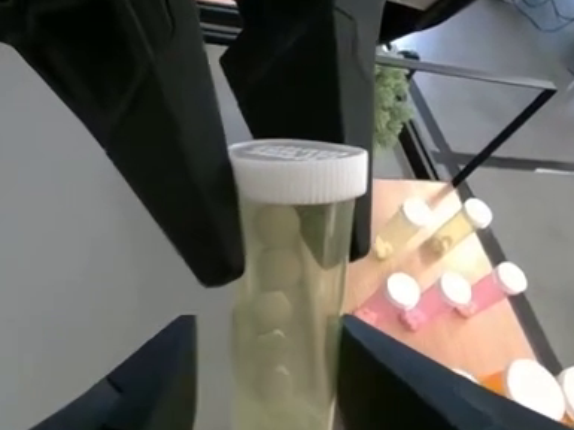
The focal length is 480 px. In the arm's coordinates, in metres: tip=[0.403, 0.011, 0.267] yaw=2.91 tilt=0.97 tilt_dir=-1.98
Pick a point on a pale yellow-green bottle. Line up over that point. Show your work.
Pale yellow-green bottle: pixel (285, 293)
Going straight down, the gripper lands at: (273, 344)
Offset right in the image ~ -0.007 m, ignoring height (the point only appears right of the landing spot because of the viewpoint)
Offset up in the image ~ -0.002 m
Image right, in the arm's axes = (cos(yaw), sin(yaw)) = (cos(2.91), sin(2.91)) = (-0.973, 0.230)
Image up, in the arm's axes = (-sin(yaw), cos(yaw)) = (-0.230, -0.973)
Move = offset right * image right + offset up * image up = -0.007 * (-0.973, 0.230) + (-0.002) * (-0.230, -0.973) = (0.007, 0.000) m
New position = tip + move = (0.403, 0.011) + (0.007, 0.000) = (0.410, 0.011) m
Distance to move = sqrt(0.007**2 + 0.000**2) = 0.007 m
Already lined up (within 0.02 m)? 0.007 < 0.02, so yes
